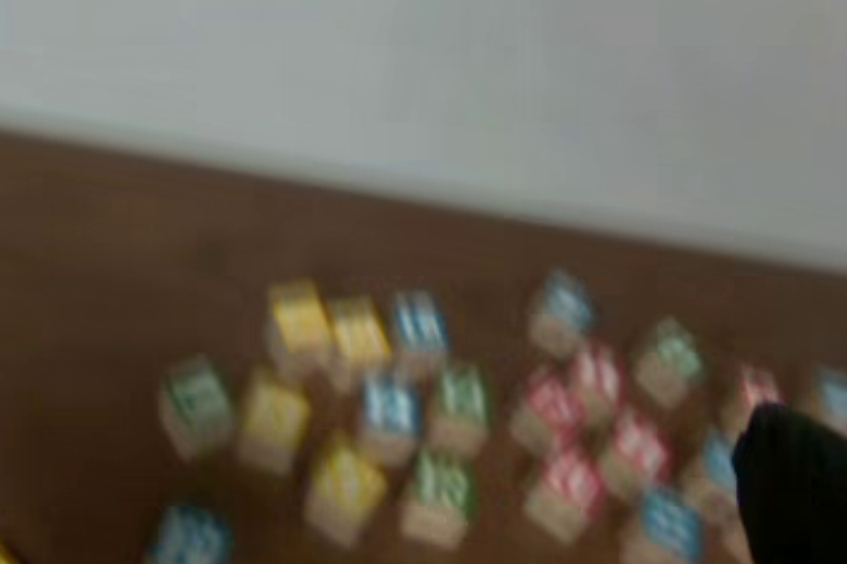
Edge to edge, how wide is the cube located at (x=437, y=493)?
roughly 3.7cm
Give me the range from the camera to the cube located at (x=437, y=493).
roughly 40.9cm
